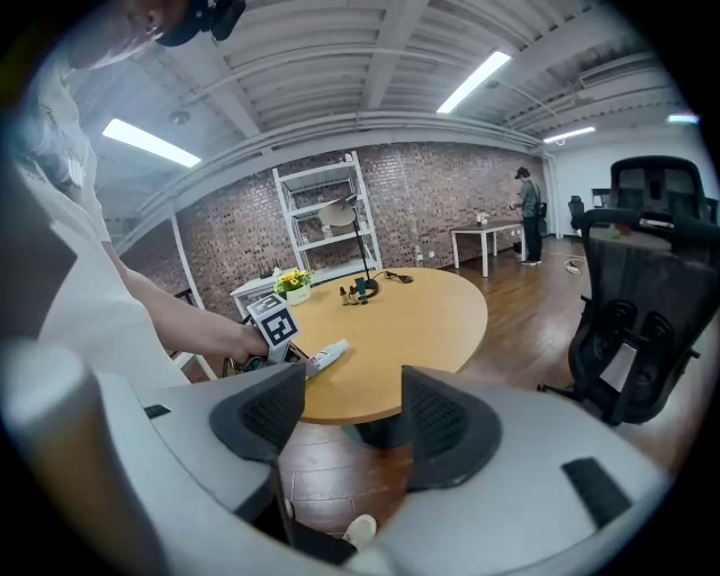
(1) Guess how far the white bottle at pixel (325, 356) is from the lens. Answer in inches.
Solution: about 15.4 inches
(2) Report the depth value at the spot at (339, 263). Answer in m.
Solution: about 2.741 meters
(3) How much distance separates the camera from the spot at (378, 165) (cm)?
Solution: about 245.4 centimeters
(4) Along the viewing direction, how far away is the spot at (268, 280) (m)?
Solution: about 2.040 meters
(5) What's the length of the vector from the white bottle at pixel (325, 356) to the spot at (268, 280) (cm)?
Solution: about 196.6 centimeters
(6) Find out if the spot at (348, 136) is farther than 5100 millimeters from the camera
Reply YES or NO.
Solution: NO
